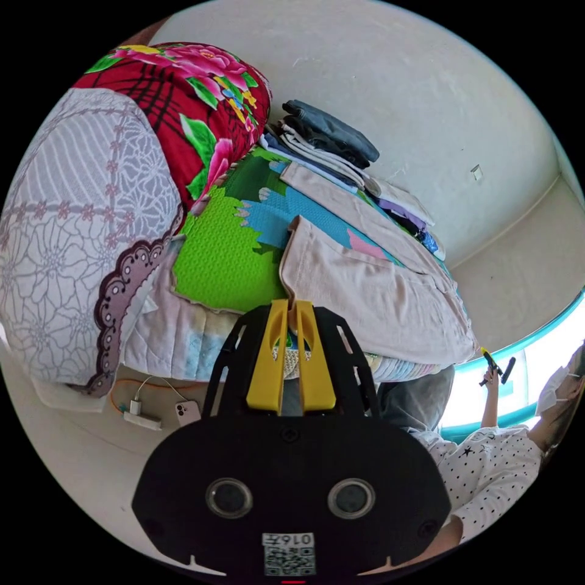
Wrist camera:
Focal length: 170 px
If you stretched a string from the surface at 422,294 straight to the surface at 219,158, how long would it be? Report lengths in mm.
=> about 702 millimeters
Straight-line distance, the surface at 356,327 to the surface at 375,164? Report lengths in mm.
=> about 1241 millimeters
In this photo, does the surface at 270,281 lie less than 310 millimeters from the point the shot was taken from?
=> yes
Ranking the surface at 309,166 and the surface at 219,158 by distance from the camera, which comes out farther?
=> the surface at 309,166
Is the surface at 356,327 nearer the camera than the surface at 422,294, or is it the reverse?
=> the surface at 356,327
Work out how far the surface at 375,164 is from the camera's viewpoint. Report lengths in mm.
=> about 906 millimeters
Depth estimate for the surface at 412,274, please. Report lengths in mm.
=> about 554 millimeters
